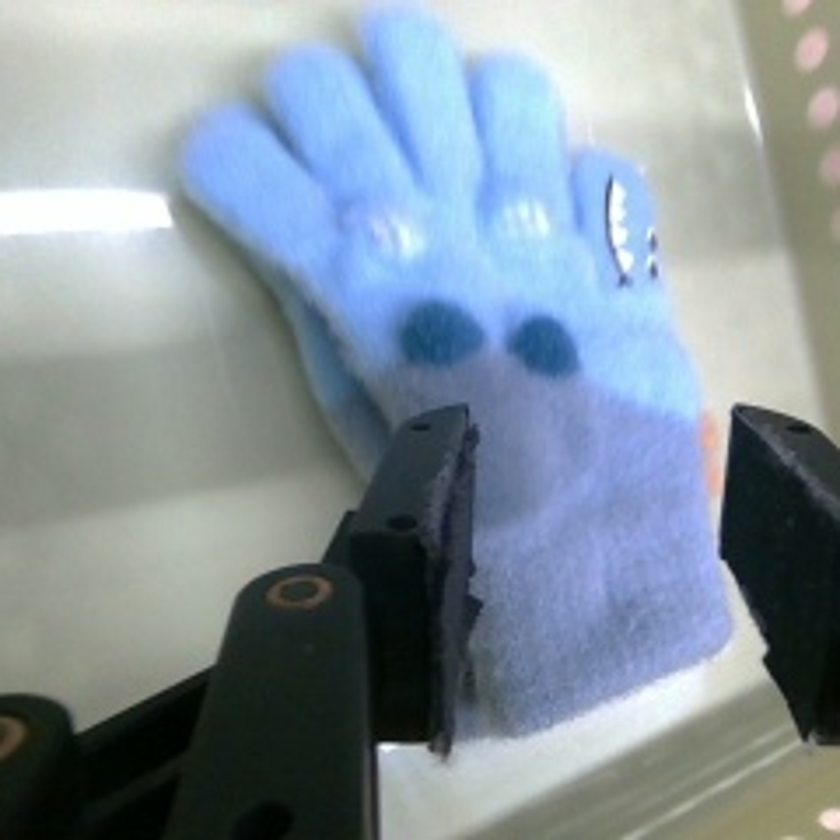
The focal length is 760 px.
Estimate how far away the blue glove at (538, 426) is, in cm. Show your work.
Real size ≈ 12.0 cm
Opposite edges: (352, 61), (665, 675)
Apparent size = √((665 − 352)² + (675 − 61)²) = 689 px
Depth = focal length × real size ÷ apparent size = 760 × 12.0 ÷ 689 = 13.2 cm
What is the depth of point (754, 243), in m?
0.21
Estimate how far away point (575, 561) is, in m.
0.12
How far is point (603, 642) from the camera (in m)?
0.11
